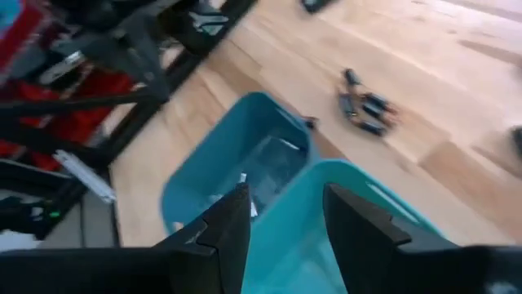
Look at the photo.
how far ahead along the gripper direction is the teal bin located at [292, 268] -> approx. 137 mm
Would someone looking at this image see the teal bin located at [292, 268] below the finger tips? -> yes
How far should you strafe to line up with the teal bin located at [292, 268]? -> 19 mm right
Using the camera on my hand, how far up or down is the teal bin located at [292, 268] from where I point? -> 178 mm down
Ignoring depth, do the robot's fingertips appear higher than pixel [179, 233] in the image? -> yes
